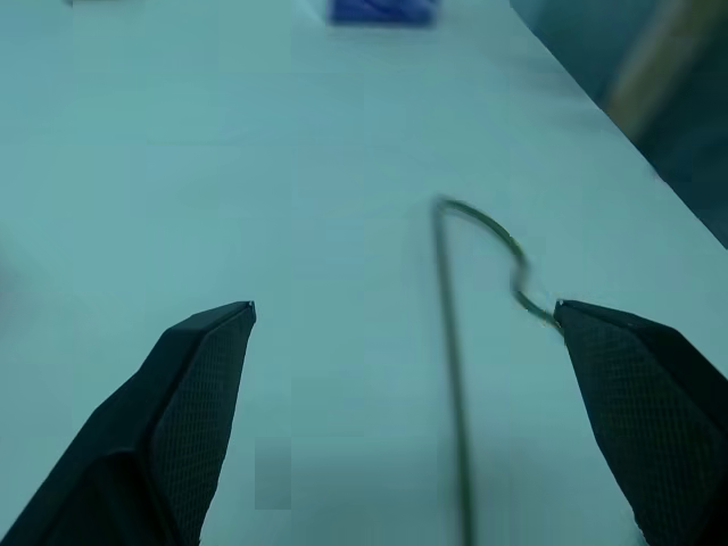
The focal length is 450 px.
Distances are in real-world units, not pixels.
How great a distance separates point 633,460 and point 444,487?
93 mm

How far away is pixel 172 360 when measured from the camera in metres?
0.070

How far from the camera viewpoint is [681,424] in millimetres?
64

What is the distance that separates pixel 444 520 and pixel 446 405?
44mm

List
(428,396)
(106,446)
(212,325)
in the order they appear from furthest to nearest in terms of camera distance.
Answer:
1. (428,396)
2. (212,325)
3. (106,446)

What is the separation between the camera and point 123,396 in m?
0.064

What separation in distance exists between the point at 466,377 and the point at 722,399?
0.131 m

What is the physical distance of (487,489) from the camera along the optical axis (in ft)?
0.512

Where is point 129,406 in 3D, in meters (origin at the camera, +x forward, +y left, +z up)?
(0.062, 0.032, -0.019)

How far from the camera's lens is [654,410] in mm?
69

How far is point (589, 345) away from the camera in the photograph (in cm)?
8.9

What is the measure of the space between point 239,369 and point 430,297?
138 mm

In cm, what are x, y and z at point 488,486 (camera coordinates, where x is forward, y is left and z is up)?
(15.7, -4.6, -7.5)

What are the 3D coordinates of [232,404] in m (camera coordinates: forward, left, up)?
(0.090, 0.025, -0.026)

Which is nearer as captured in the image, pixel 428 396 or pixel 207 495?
pixel 207 495

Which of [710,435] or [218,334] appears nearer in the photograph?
[710,435]

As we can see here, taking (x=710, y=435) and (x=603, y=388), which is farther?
(x=603, y=388)

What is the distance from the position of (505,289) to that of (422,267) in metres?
0.044

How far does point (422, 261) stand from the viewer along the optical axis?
23.5cm

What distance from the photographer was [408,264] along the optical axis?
0.761 ft

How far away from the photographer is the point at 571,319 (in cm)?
9.6

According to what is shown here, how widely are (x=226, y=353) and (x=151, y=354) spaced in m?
0.017

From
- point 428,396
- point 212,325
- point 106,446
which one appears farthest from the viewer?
point 428,396
